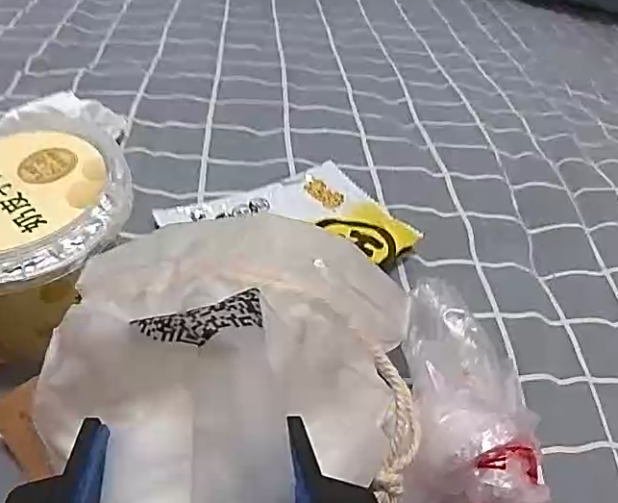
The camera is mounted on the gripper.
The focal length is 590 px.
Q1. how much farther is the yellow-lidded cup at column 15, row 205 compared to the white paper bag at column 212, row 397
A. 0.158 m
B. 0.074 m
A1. B

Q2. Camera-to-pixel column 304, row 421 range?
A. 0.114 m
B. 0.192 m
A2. A

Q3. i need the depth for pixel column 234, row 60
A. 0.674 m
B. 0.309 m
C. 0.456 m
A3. C

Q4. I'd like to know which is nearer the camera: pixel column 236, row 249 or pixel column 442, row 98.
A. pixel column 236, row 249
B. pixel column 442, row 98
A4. A

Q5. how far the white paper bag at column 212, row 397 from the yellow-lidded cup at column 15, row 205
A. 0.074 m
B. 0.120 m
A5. B

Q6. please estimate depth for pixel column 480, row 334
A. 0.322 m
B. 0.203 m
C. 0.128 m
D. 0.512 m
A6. B

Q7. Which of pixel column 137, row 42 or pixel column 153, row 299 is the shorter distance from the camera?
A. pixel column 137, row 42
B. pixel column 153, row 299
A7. B

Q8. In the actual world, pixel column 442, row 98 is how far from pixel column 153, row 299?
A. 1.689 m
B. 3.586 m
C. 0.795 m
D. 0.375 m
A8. D

